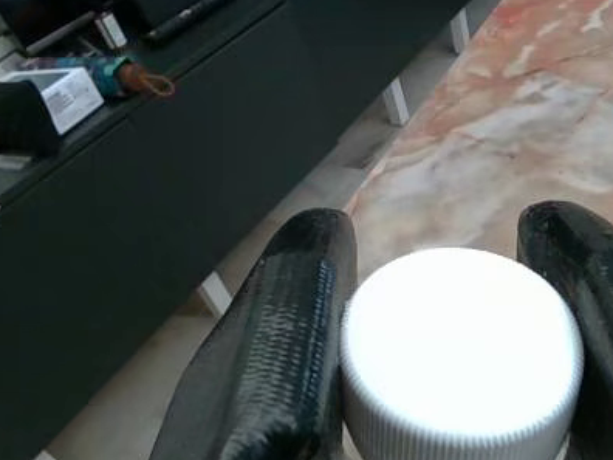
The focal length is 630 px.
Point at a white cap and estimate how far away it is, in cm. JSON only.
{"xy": [463, 344], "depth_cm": 6.9}
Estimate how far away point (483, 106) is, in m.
0.367
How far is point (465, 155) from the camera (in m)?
0.333
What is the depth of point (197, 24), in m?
1.062
